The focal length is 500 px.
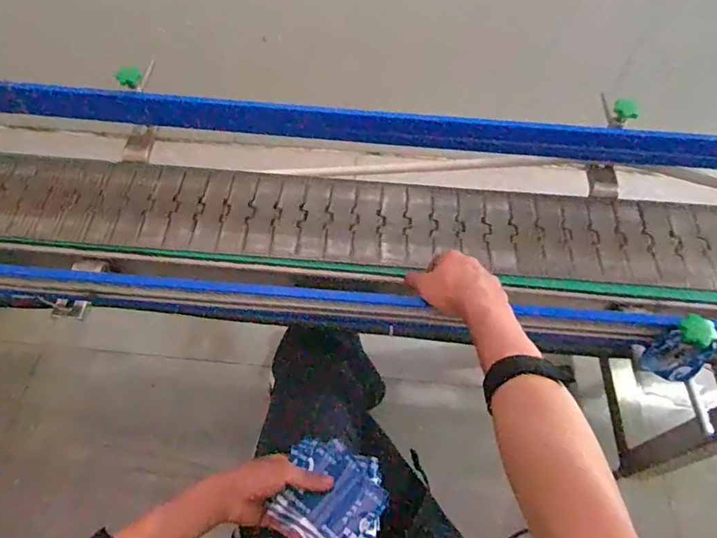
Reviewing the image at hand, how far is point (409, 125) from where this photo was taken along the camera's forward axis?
84.7 cm

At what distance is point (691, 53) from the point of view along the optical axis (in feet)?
4.61

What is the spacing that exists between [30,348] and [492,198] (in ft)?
4.43

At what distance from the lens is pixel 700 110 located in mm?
1442

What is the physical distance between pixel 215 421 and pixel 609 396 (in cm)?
106.2

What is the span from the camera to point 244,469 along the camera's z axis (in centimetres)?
55.8

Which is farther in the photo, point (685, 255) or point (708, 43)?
point (708, 43)

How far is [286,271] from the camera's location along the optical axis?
689mm

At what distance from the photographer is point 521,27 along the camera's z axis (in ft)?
4.90

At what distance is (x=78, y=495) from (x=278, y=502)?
105.4 cm

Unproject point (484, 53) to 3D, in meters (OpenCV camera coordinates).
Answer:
(0.383, -0.661, 1.552)

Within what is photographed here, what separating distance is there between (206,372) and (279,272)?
90.3 cm

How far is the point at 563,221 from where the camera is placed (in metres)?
0.76

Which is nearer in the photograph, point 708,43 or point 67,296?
point 67,296

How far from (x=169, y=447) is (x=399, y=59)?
1348 mm

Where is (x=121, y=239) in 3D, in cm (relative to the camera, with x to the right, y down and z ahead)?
(-34.9, -4.3, 71.3)

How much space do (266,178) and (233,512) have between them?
1.577ft

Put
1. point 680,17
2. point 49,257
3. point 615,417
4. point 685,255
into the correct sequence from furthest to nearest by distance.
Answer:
point 680,17 > point 615,417 > point 685,255 > point 49,257

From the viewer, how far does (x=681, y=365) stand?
57.5 centimetres

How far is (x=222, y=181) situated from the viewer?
779 millimetres

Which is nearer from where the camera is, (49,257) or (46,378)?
(49,257)

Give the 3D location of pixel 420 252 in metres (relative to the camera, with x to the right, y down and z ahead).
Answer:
(0.087, -0.023, 0.714)

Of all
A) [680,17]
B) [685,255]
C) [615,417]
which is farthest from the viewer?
[680,17]
